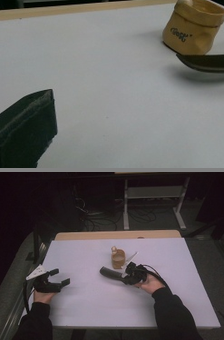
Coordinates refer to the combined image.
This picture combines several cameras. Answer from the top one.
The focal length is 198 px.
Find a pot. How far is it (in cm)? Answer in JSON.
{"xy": [193, 26], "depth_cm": 29.0}
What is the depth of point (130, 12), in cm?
43.7
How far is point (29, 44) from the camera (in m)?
0.273
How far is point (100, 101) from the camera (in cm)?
21.4
